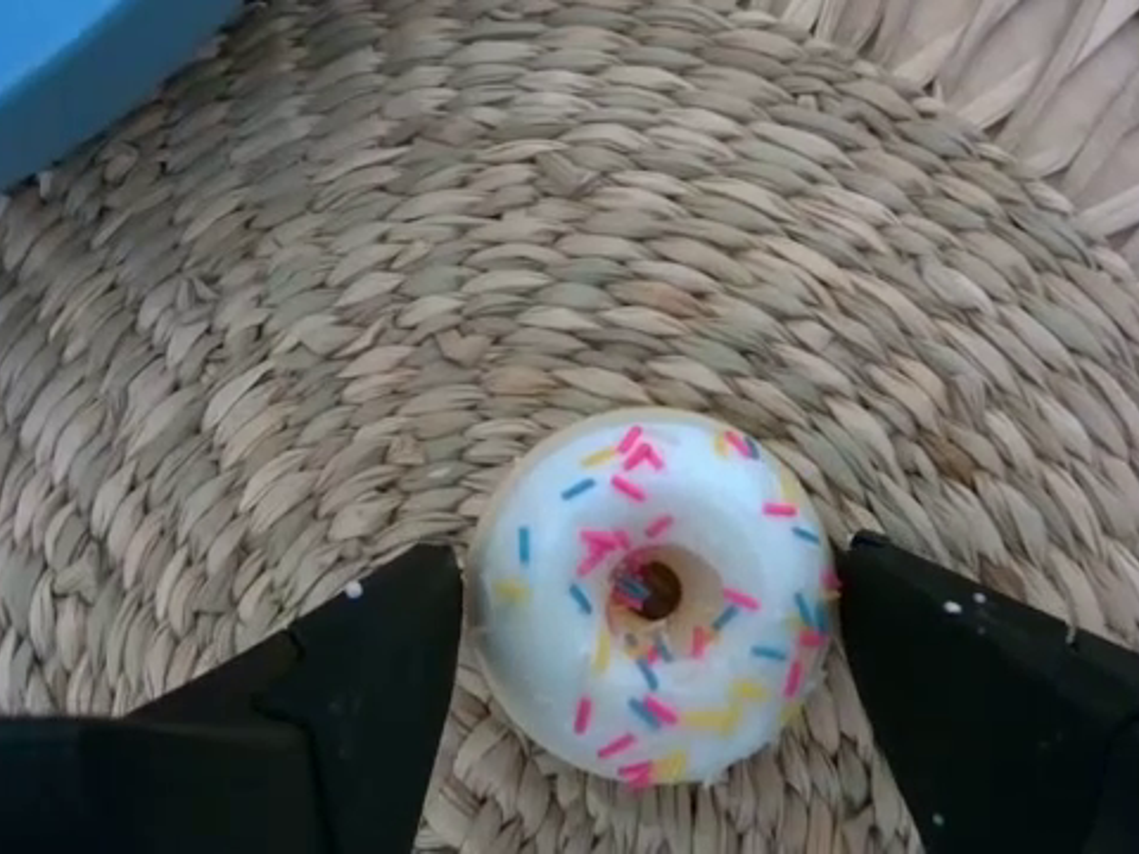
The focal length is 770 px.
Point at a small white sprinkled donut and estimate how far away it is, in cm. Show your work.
Pixel: (653, 582)
Endpoints: (508, 481), (795, 711)
Size in the image = sqrt((795 - 508)**2 + (711 - 481)**2) = 368 px
Physical size ~ 4.6 cm
Distance = focal length * physical size / size in the image = 770 * 4.6 / 368 = 9.6 cm
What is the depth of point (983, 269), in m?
0.117
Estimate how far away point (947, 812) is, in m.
0.080
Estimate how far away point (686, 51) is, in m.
0.127
